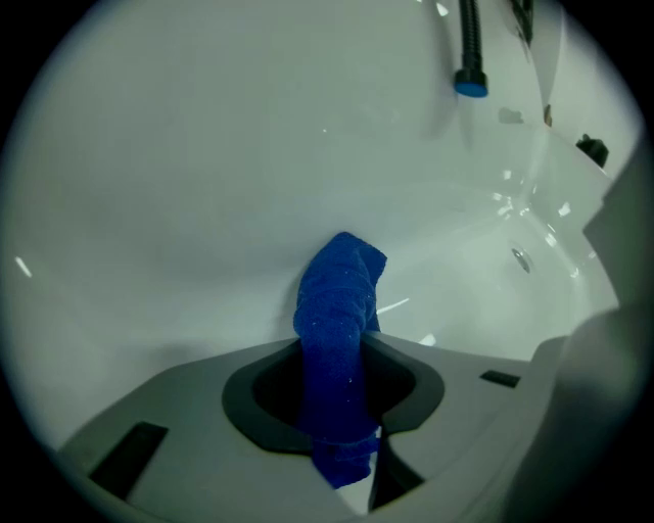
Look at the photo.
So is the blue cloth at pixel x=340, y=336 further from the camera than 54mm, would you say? yes
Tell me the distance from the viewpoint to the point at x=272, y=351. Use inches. It's 2.8in away.
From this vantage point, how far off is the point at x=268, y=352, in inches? About 2.7in from the camera.
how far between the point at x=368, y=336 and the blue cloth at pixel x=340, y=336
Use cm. It comes to 1.9cm.
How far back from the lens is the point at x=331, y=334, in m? It's about 0.075m away.
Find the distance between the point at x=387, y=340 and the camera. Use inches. It's about 3.0in away.
